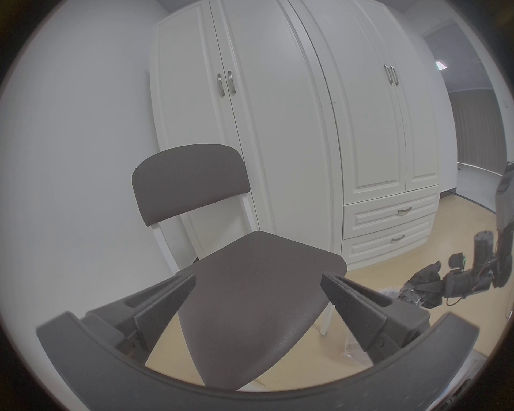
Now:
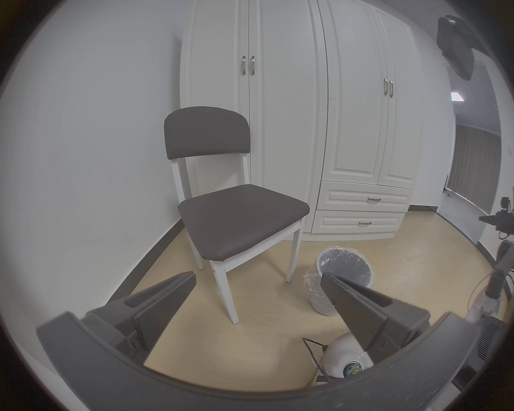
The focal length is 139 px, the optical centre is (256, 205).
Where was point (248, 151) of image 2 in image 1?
[247, 190]
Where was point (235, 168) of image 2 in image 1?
[237, 211]
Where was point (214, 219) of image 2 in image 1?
[215, 317]
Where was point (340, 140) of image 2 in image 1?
[357, 151]
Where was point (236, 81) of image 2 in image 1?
[216, 106]
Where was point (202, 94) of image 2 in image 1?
[181, 130]
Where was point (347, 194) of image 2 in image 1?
[375, 213]
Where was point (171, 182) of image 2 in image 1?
[170, 233]
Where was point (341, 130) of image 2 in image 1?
[355, 138]
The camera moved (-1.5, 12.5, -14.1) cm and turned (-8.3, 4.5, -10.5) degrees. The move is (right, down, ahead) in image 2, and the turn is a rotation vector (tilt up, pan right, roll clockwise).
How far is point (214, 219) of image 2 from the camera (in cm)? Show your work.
Match in image 1: (215, 317)
Lens distortion: too large to triangulate
Depth ≈ 37.9 cm
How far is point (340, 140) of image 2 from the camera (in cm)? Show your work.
Match in image 1: (357, 151)
Lens distortion: too large to triangulate
Depth ≈ 63.0 cm
